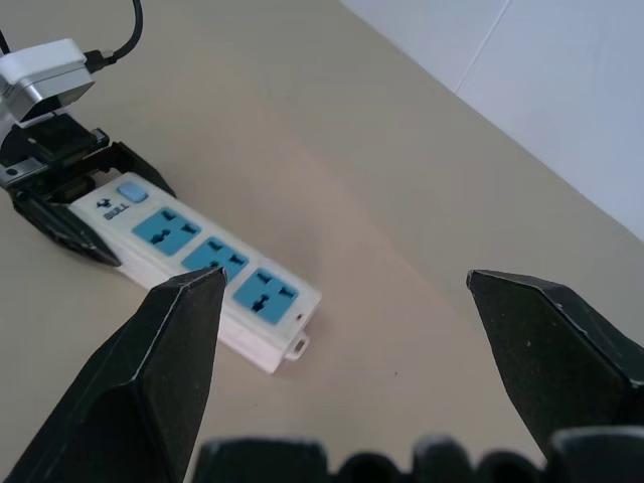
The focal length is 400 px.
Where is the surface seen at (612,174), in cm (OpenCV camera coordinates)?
(38.8, -8.7, 51.3)

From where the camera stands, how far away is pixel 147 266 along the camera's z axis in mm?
266

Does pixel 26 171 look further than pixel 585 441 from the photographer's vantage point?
Yes

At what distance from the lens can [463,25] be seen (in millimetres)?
587

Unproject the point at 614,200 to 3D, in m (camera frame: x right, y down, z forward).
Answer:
(0.395, -0.053, 0.519)

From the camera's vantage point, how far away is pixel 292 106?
19.50 inches

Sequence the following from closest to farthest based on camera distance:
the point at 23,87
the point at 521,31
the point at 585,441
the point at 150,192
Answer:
the point at 585,441 < the point at 23,87 < the point at 150,192 < the point at 521,31

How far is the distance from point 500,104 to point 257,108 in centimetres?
37.6

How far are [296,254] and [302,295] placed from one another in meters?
0.061

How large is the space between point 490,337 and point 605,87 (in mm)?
558

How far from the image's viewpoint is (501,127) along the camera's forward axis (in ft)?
1.989

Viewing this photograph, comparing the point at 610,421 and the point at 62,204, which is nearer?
the point at 610,421

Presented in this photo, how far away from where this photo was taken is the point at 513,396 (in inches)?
3.31

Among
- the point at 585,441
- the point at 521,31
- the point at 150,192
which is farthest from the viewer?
the point at 521,31

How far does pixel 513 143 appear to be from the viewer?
60.3cm

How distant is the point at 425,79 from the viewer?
2.167 ft

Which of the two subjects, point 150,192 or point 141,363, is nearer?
point 141,363

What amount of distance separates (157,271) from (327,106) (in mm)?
343

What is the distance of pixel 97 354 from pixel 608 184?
62.9cm

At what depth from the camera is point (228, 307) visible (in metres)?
0.259

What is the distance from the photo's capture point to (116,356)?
6.2cm

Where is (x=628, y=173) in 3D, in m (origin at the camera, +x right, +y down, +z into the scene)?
(0.398, -0.086, 0.500)

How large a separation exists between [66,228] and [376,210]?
0.278 meters
